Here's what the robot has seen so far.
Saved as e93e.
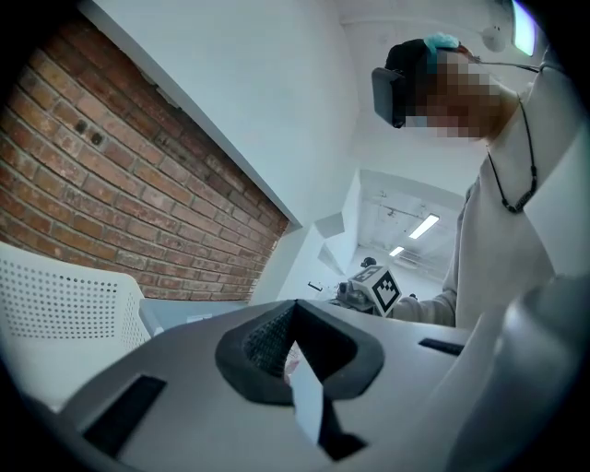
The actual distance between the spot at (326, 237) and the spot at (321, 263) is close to 130.1 cm.
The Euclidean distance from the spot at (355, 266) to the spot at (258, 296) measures 557.9 cm.
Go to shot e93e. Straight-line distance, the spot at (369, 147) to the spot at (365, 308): 150.2 cm.
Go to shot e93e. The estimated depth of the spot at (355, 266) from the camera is 562.6 cm.
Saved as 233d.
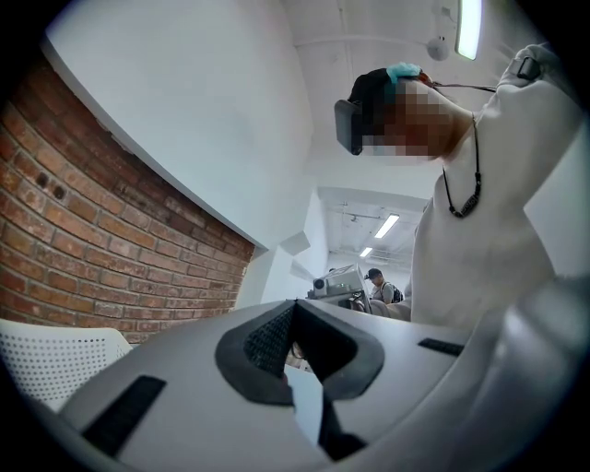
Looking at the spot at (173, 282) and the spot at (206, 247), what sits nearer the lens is the spot at (173, 282).
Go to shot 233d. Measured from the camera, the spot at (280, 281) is 116.0 cm away.
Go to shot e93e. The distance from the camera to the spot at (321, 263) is 249.2 cm.
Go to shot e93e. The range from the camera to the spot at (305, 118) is 62.9 cm.
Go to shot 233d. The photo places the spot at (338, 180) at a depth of 125.6 cm.
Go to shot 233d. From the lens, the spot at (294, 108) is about 100.1 cm away.
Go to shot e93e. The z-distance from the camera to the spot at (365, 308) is 18.4 cm.
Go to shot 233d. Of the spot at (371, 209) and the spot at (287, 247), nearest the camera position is the spot at (287, 247).
